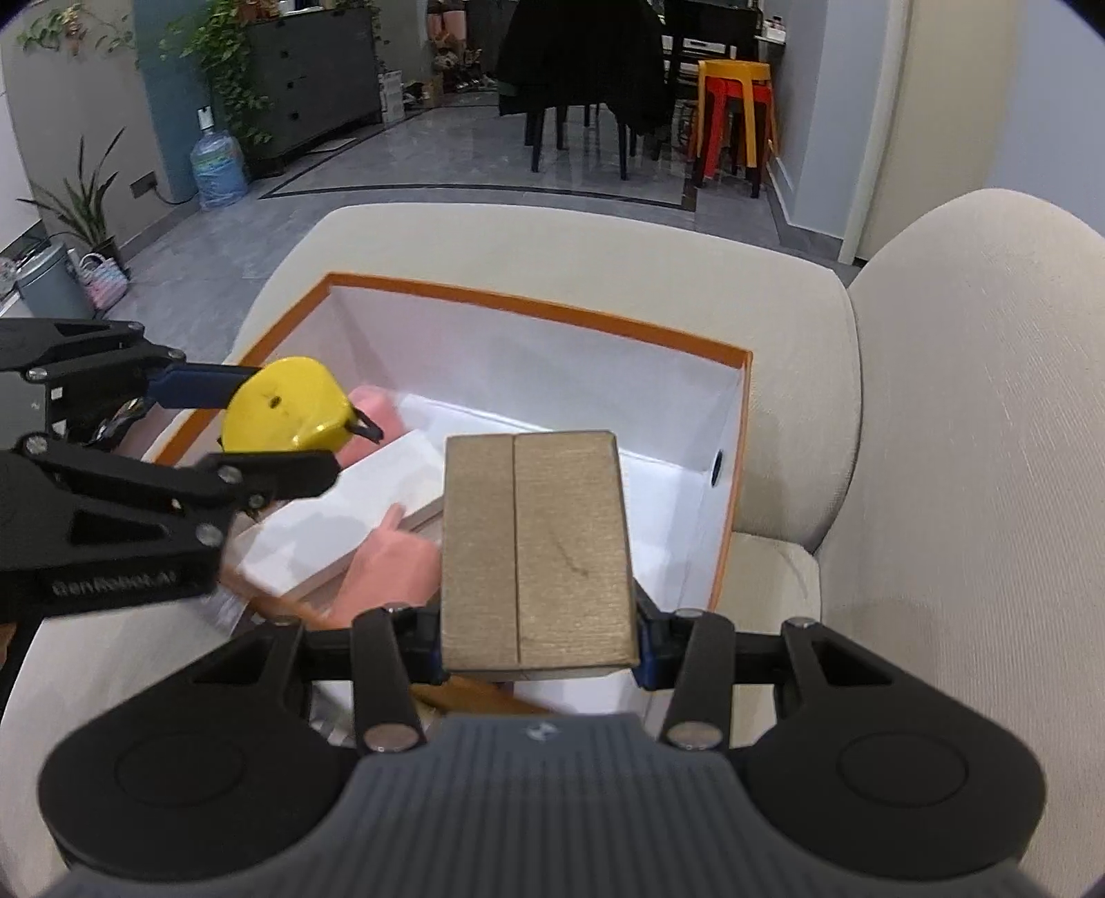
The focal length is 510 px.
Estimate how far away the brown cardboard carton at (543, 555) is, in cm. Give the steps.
Actual size ≈ 3.8 cm
Endpoints: (443, 559), (630, 553)
Apparent size = sqrt((630 - 443)^2 + (559 - 553)^2) = 187 px
Distance from the camera = focal length * actual size / apparent size = 510 * 3.8 / 187 = 10.4 cm
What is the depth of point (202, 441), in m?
0.26
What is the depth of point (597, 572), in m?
0.10
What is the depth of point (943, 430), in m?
0.26
